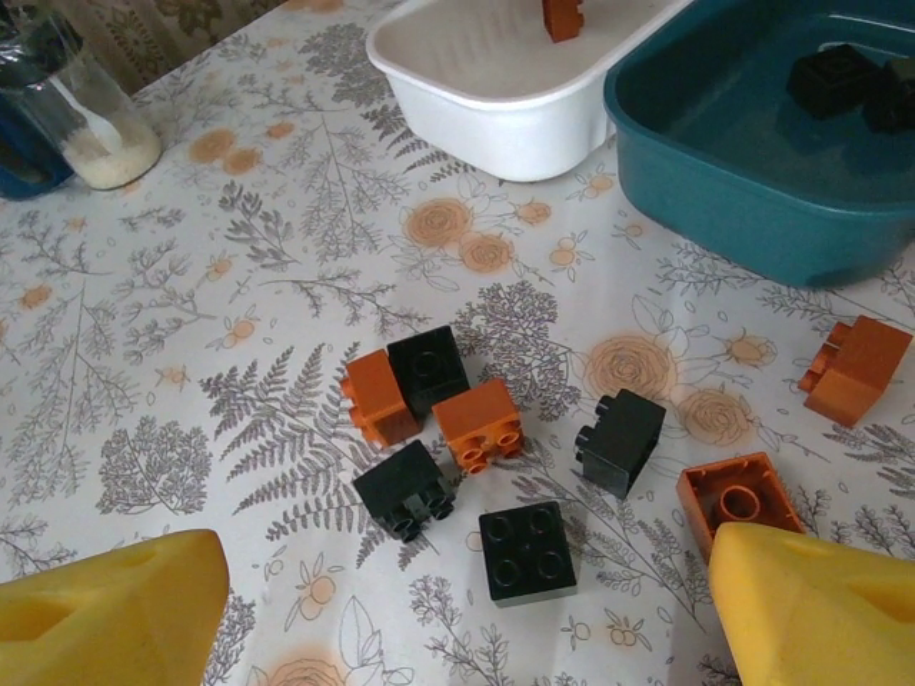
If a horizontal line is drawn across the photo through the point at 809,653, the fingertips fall above it.
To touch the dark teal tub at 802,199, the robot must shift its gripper 13.1 centimeters right, 3.2 centimeters up and 14.6 centimeters forward.
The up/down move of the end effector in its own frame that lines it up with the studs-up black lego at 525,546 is 8.3 centimeters down.
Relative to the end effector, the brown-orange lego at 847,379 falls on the right.
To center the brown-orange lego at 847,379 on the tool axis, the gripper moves 14.5 centimeters right and 2.9 centimeters down.
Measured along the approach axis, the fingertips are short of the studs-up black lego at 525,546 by 8.5 centimeters.
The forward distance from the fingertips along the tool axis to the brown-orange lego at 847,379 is 11.2 centimeters.
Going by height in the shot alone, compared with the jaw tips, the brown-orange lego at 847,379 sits higher.
